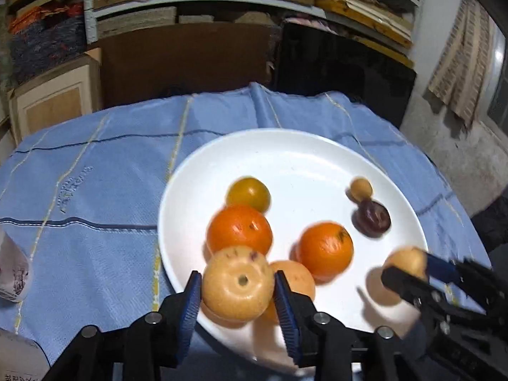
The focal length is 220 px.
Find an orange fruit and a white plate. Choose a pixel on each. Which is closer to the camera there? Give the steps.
Orange fruit: at (239, 225), depth ≈ 14.0 cm
White plate: at (308, 172), depth ≈ 24.3 cm
Depths: 14.0 < 24.3
Closer to the camera: orange fruit
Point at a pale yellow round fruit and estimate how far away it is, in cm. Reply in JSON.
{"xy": [300, 278], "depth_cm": 13.4}
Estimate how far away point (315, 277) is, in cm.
15.1
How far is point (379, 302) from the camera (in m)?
0.15
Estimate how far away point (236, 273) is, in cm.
10.4
